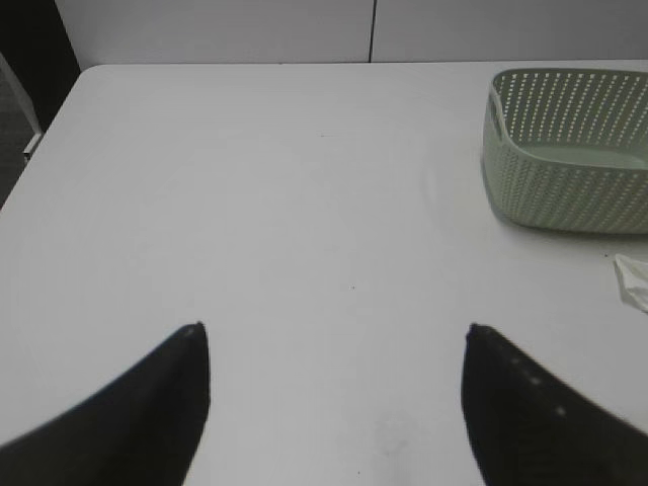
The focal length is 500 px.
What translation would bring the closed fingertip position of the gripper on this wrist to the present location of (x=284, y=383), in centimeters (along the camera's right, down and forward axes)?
(-3.1, 8.2, 24.1)

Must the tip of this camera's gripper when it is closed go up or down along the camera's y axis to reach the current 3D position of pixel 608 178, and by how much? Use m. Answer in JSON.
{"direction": "up", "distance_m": 0.069}

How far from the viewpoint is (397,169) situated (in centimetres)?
52.2

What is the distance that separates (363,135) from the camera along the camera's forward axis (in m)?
0.56

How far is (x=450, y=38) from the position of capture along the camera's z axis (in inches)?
27.06

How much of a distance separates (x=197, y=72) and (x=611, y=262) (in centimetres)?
52.3

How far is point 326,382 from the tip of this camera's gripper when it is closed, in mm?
254

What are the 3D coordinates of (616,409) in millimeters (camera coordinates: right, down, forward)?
(202, 126, 347)

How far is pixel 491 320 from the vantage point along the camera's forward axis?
1.292ft

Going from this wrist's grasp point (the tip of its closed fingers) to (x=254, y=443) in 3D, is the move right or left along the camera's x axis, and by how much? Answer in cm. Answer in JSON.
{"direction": "left", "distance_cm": 4.8}

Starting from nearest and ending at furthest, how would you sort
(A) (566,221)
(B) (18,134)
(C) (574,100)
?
1. (A) (566,221)
2. (C) (574,100)
3. (B) (18,134)

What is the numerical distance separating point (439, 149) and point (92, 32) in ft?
1.56

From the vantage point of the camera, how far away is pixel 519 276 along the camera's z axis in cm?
42.3

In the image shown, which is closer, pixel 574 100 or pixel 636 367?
pixel 636 367

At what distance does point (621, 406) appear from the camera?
0.35 metres

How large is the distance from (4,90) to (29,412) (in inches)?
78.43

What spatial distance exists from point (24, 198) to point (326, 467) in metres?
0.39

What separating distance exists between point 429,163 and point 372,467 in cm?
31.2

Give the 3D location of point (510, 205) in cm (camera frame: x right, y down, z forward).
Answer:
(16.7, -1.9, 44.7)

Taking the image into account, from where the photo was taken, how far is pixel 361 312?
401 mm

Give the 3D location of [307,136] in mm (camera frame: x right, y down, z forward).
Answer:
(-19, -102, 563)

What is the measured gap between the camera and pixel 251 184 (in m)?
0.51

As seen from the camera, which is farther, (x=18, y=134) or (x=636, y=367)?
(x=18, y=134)

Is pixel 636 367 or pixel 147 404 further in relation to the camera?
pixel 636 367

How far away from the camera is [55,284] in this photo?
1.387ft

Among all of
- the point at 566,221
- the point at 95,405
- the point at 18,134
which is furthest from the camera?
the point at 18,134

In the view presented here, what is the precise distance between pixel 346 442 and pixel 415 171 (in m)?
0.28
